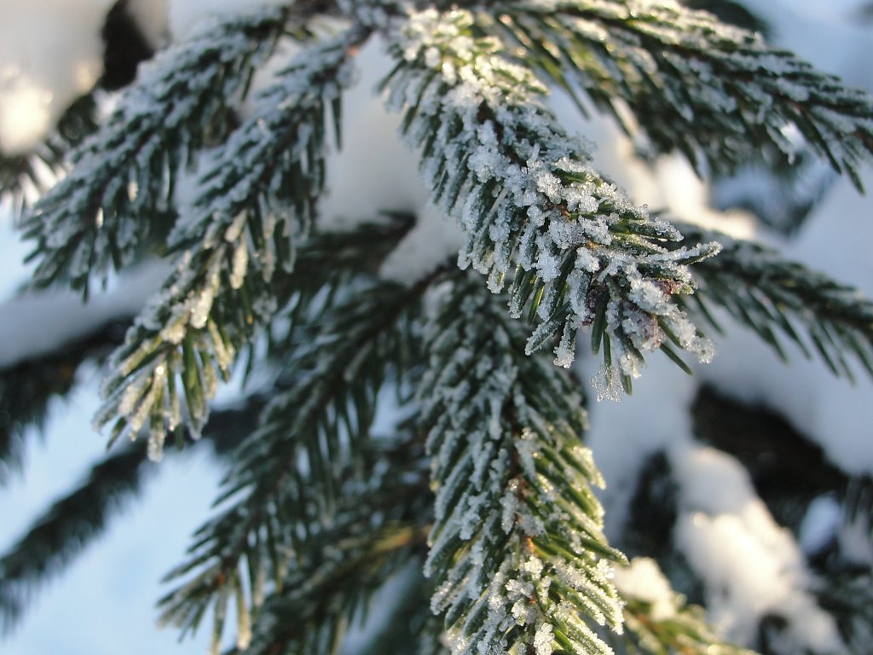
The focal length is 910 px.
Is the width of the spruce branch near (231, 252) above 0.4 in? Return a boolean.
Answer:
true
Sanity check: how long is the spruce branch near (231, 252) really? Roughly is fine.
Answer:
10 cm
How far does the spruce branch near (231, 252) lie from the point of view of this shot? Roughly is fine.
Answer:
20 cm
